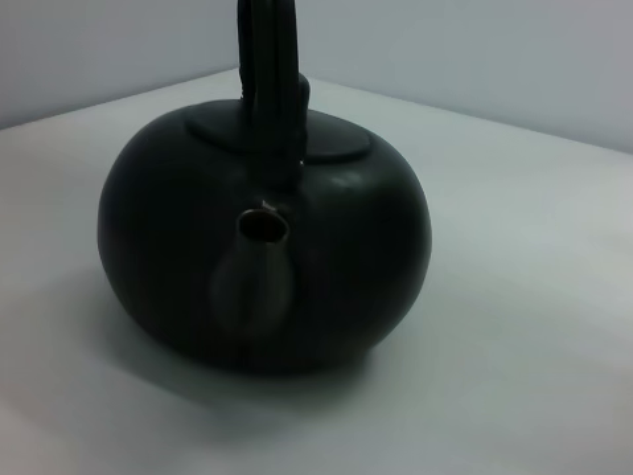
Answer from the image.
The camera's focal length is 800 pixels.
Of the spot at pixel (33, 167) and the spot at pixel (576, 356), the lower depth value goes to the spot at pixel (576, 356).
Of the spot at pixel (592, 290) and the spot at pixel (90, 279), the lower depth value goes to the spot at pixel (90, 279).
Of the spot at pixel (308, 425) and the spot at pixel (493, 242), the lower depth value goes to the spot at pixel (308, 425).
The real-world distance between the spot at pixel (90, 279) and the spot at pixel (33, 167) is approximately 14.5 centimetres.
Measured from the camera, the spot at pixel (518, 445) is 29.9 centimetres away.
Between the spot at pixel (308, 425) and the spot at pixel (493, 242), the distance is 22.8 centimetres.
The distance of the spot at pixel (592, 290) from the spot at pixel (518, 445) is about 16.4 centimetres.
